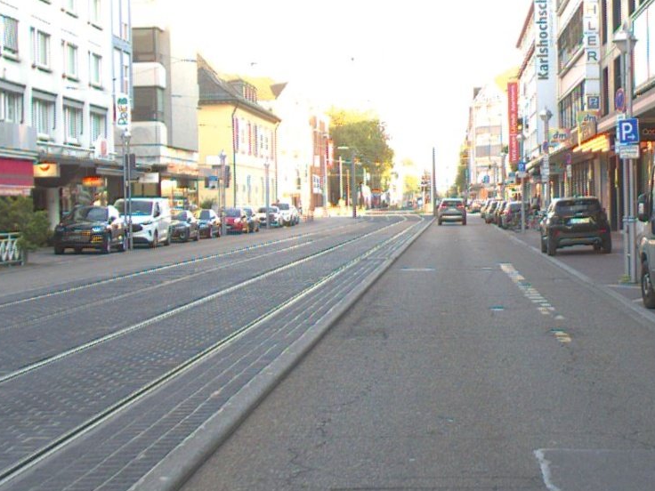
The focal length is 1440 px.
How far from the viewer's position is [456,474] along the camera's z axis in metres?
8.15

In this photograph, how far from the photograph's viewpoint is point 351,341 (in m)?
15.9

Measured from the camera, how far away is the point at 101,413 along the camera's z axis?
1042 centimetres

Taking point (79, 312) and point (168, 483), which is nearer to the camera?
point (168, 483)

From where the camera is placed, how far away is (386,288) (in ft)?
81.4

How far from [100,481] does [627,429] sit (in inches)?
143

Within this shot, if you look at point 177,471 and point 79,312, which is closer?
point 177,471

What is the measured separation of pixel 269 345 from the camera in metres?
14.6

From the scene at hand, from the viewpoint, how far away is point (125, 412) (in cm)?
1039

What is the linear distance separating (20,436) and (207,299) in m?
12.9

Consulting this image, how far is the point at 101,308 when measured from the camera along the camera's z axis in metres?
21.4

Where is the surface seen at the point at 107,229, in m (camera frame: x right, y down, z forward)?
(-7.72, -0.55, 52.16)

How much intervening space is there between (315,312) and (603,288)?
7.44 metres

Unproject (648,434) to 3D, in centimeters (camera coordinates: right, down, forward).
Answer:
(210, 119, 928)

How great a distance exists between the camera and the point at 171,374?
498 inches

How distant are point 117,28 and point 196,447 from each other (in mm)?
65171

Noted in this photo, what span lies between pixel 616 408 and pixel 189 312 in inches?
398

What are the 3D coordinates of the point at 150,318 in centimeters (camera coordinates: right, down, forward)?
(-224, 89, 1890)

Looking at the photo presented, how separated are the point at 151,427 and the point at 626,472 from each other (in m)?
3.13

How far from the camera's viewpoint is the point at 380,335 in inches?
646
